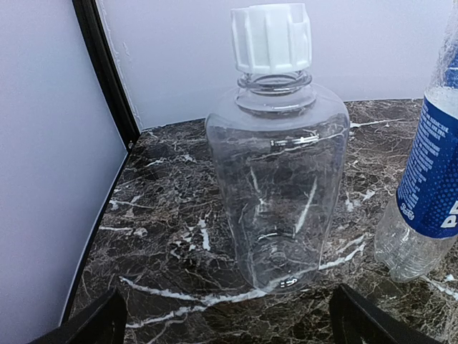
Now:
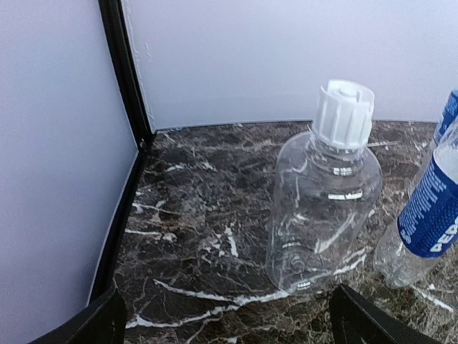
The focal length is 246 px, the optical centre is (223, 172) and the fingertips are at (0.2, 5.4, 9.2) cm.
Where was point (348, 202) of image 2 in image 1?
[305, 154]
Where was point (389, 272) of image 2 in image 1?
[395, 262]
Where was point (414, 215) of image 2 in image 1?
[414, 180]
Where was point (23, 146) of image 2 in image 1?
out of view
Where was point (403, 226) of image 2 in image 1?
[403, 198]
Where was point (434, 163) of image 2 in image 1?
[426, 102]
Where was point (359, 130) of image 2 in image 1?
[286, 47]
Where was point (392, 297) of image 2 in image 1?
[400, 294]
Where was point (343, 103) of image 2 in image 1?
[251, 12]
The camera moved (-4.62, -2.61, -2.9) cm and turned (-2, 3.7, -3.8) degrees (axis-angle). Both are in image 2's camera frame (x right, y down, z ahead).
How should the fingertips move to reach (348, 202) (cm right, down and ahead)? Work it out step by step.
In image 1: (305, 154)
Lens distortion: too large to triangulate
Estimated depth ≈ 12.3 cm
Right of the camera ≈ 6.9 cm
Down from the camera ≈ 1.7 cm
From the fingertips = (right, down, depth) - fingertips = (6.9, 1.7, 12.3) - (0.2, 5.4, 9.2) = (6.7, -3.7, 3.1) cm
Between the fingers? no
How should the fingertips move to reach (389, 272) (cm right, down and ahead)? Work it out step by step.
In image 1: (395, 262)
Lens distortion: too large to triangulate
Estimated depth ≈ 19.0 cm
Right of the camera ≈ 16.4 cm
Down from the camera ≈ 9.9 cm
From the fingertips = (right, down, depth) - fingertips = (16.4, 9.9, 19.0) - (0.2, 5.4, 9.2) = (16.2, 4.5, 9.8) cm
Between the fingers? no
